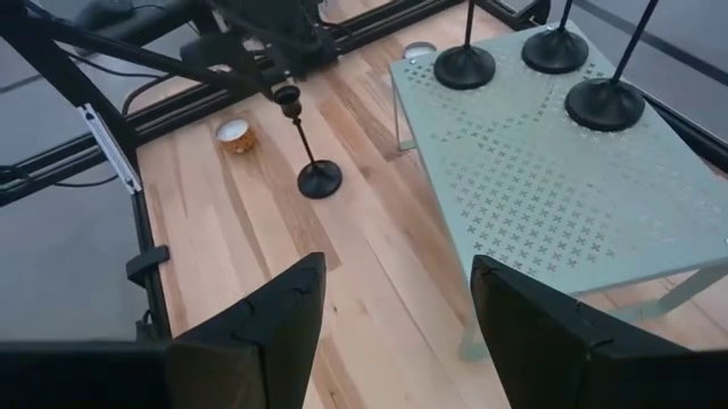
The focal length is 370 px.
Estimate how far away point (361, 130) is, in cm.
61.0
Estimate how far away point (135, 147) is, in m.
0.668
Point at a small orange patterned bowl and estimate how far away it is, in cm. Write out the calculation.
Pixel: (236, 138)
Edges: (228, 121), (243, 151)
Span in pixels = √((243 - 228)² + (151 - 121)²) = 34 px
Real span ≈ 5.7 cm
Distance = focal length · real span / span in pixels = 370 · 5.7 / 34 = 62.0 cm
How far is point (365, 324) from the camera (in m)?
0.438
